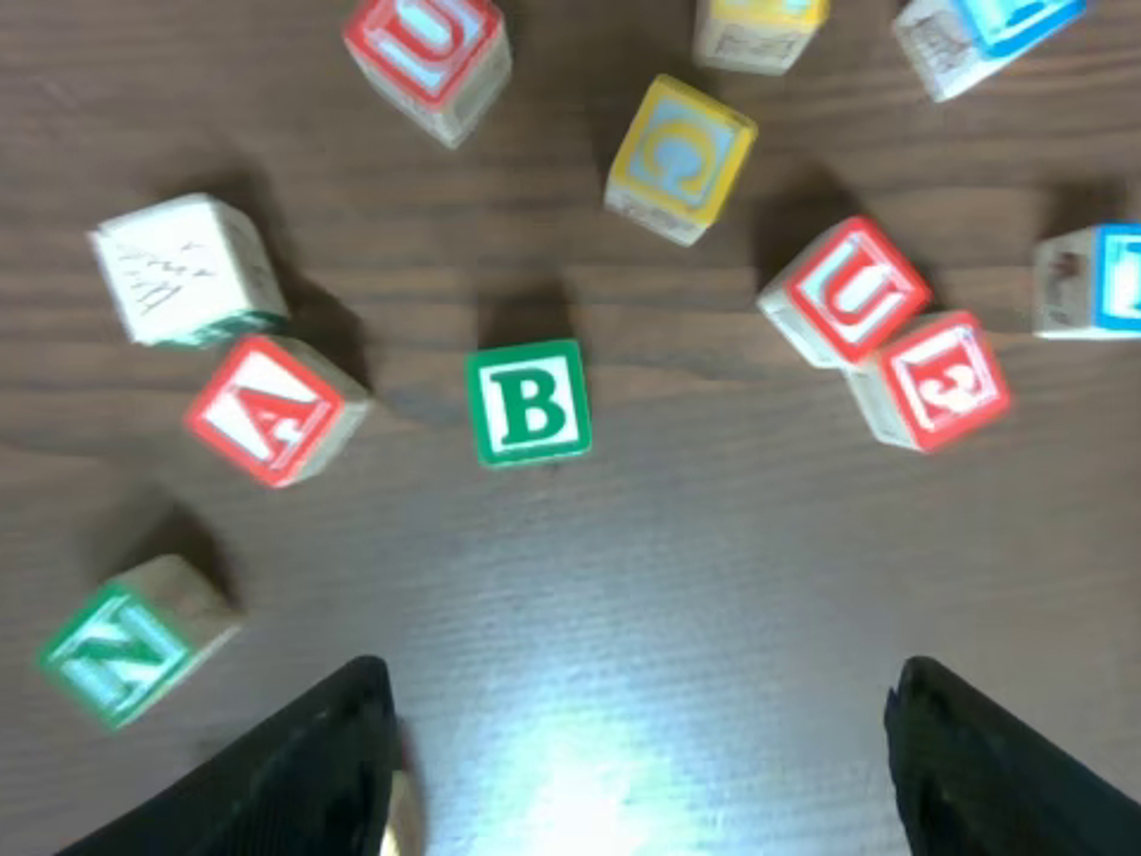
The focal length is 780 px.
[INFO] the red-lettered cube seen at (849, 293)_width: 1.5 inches
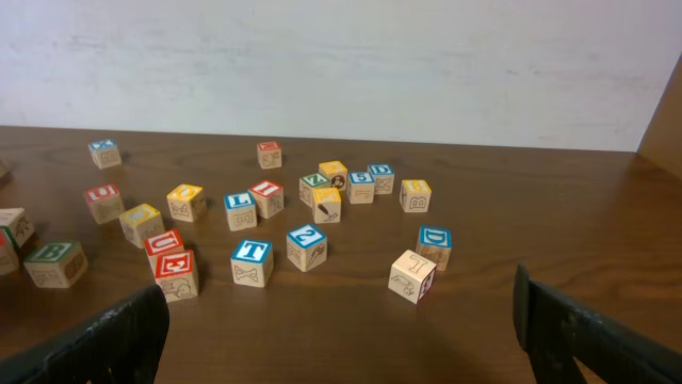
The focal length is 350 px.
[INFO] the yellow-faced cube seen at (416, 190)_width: 1.4 inches
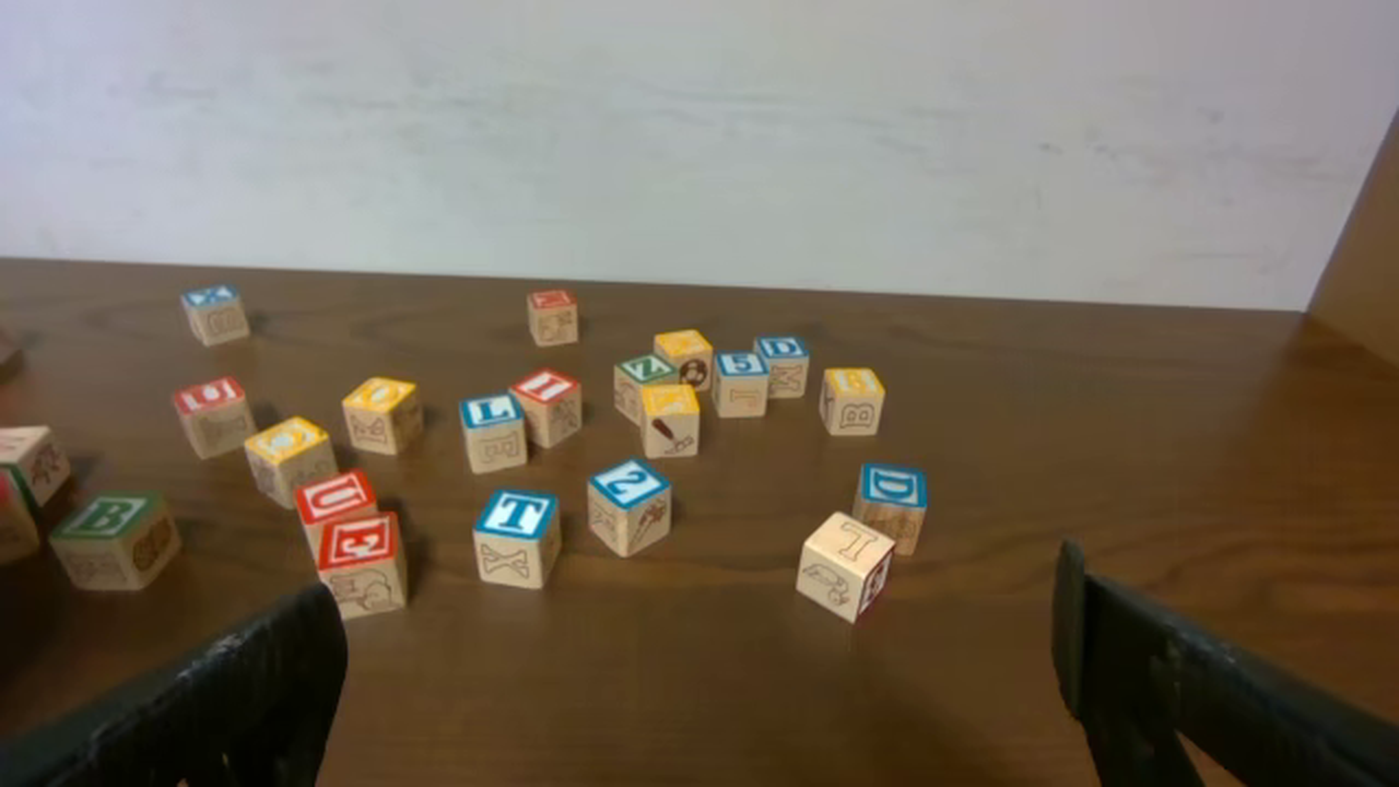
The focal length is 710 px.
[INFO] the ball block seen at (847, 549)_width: 1.5 inches
